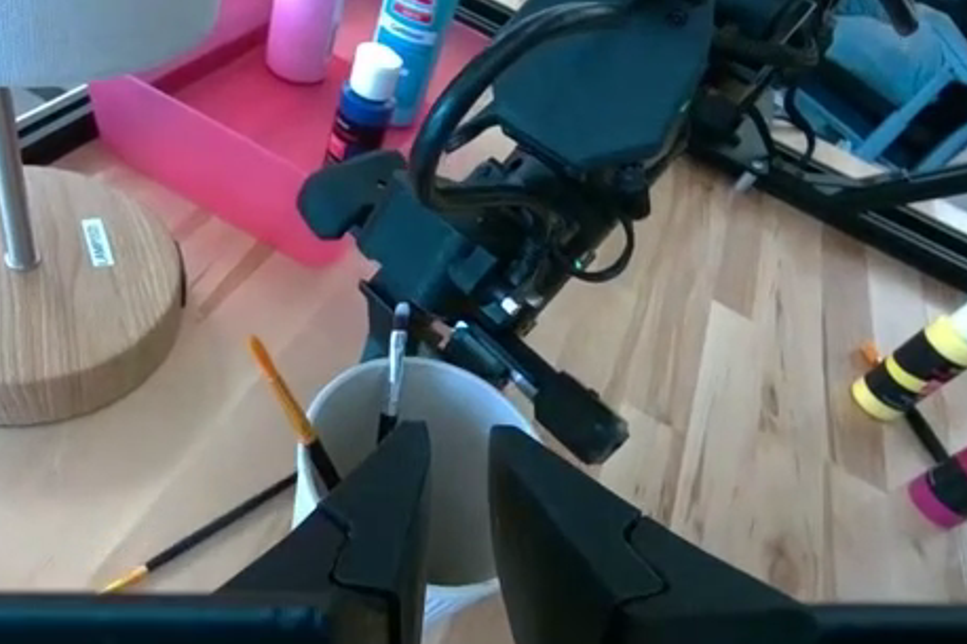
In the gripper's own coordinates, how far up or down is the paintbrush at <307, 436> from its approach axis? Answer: Down by 3.5 centimetres
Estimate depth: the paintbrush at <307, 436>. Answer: 19.6 centimetres
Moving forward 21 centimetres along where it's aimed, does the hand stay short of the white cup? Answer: No
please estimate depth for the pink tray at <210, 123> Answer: 37.0 centimetres
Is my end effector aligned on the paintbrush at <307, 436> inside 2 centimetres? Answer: No
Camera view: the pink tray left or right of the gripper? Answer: Left
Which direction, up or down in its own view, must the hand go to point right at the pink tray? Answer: Up
